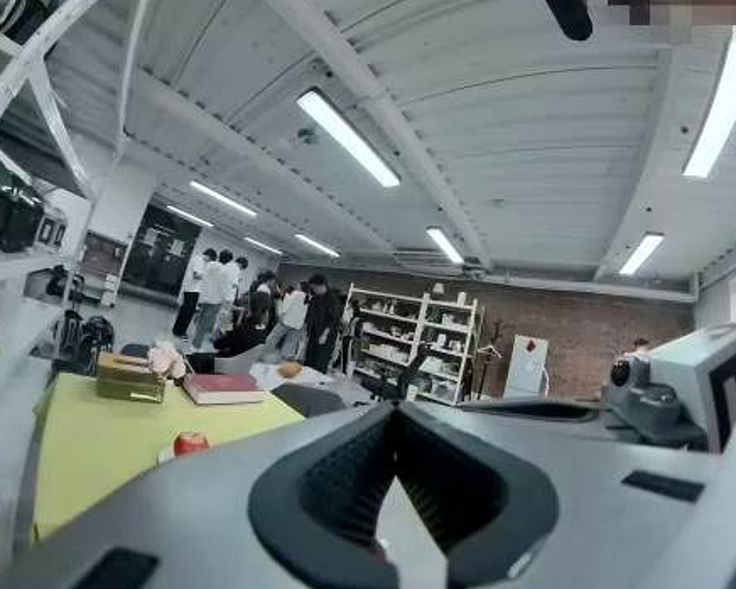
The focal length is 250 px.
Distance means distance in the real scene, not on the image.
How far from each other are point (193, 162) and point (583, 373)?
7.542 m

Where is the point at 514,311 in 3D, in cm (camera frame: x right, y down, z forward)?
(268.6, 33.9, 430.0)

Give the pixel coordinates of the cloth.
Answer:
(97, 464)

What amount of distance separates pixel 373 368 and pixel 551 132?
4969mm

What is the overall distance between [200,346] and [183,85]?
3.743m

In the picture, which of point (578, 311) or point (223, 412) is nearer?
point (223, 412)

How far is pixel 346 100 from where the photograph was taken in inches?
73.71

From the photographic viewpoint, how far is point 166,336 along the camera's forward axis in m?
3.760

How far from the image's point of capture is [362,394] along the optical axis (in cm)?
405.4

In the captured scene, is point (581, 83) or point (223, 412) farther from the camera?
point (581, 83)

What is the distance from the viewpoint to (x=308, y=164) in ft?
10.117

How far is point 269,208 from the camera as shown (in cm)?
506.1

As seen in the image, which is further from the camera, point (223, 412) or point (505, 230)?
point (505, 230)

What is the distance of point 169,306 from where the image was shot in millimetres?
5405

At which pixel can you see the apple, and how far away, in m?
(189,444), 0.426 m

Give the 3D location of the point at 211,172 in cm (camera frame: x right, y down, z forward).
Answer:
(-279.9, -210.7, 390.6)

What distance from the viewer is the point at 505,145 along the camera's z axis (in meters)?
1.860

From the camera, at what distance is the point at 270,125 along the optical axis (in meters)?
2.428

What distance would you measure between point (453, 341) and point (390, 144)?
350.5cm
